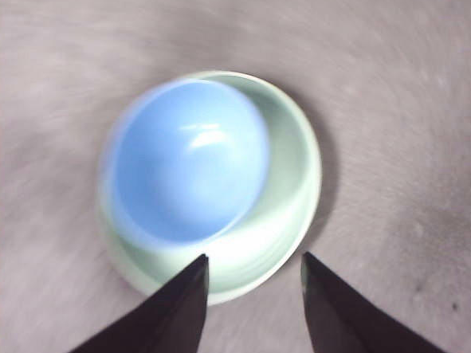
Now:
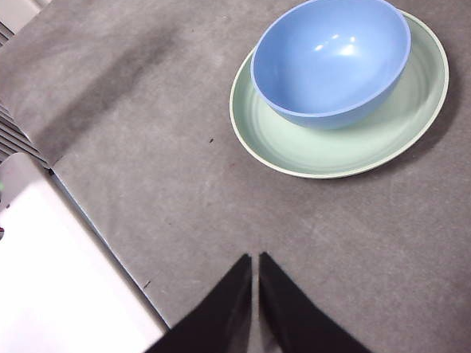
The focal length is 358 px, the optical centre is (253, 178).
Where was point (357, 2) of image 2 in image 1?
[205, 90]
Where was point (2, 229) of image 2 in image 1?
out of view
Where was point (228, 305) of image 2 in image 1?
on the gripper
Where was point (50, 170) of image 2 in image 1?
out of view
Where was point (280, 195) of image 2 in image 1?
hidden
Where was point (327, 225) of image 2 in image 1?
[234, 344]
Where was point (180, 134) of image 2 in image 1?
[64, 254]
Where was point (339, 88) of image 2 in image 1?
[216, 176]
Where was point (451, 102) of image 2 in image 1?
[330, 174]
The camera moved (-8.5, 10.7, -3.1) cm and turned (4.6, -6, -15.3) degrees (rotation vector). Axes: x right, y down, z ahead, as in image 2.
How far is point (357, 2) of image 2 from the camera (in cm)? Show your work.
Match in image 1: (205, 90)
Lens distortion: small
Without the rotation = (205, 90) rotated by (-4.6, 6, 15.3) degrees = (263, 116)
Disparity in y = 116 - 2 = 114 px
Pixels from centre = 116 - 178 = -62 px
Depth = (focal length * move down - pixels from centre * move ahead) / disparity = (358 * 10.7 - (-62) * (-3.1)) / 114 = (3830.6 - 192.2) / 114 = 3638.4 / 114 = 31.9 cm
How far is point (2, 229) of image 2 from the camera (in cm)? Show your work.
Match in image 1: out of view, so can't triangulate
Depth: about 42.8 cm
